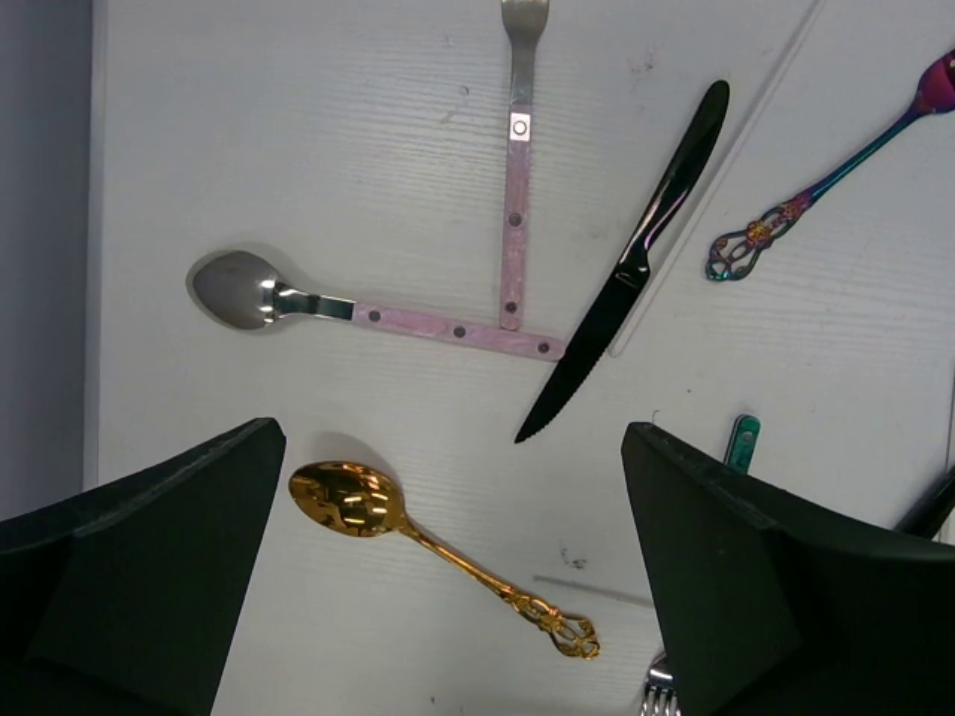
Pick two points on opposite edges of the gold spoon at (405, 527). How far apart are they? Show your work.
Actual size ≈ 19.4 cm
Edges: (297, 470), (595, 629)
Apparent size = √((595 - 297)² + (629 - 470)²) = 338 px
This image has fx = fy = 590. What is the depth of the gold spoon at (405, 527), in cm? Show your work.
Distance from the camera = focal length × actual size / apparent size = 590 × 19.4 / 338 = 33.9 cm
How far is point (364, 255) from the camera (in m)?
0.32
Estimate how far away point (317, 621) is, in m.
0.35
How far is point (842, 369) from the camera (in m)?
0.32
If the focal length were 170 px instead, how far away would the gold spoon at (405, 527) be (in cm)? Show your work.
Distance from the camera = focal length × actual size / apparent size = 170 × 19.4 / 338 = 9.8 cm
